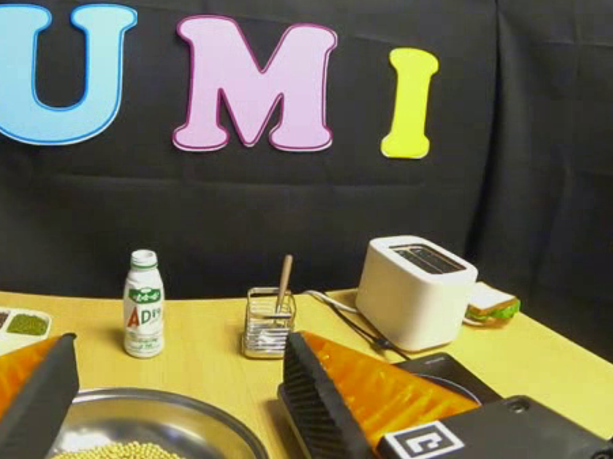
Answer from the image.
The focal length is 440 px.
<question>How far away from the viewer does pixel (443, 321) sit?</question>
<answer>Along the camera's viewing axis, pixel (443, 321) is 682mm out.</answer>
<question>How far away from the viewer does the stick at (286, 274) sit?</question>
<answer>Along the camera's viewing axis, the stick at (286, 274) is 745mm out.</answer>
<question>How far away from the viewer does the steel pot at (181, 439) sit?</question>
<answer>Along the camera's viewing axis, the steel pot at (181, 439) is 455mm out.</answer>
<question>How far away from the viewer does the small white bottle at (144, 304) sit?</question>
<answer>Along the camera's viewing axis, the small white bottle at (144, 304) is 601mm out.</answer>
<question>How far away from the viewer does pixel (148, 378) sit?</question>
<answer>Along the camera's viewing axis, pixel (148, 378) is 592mm out.</answer>
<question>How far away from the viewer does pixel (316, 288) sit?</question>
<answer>Along the camera's viewing axis, pixel (316, 288) is 1040mm out.</answer>
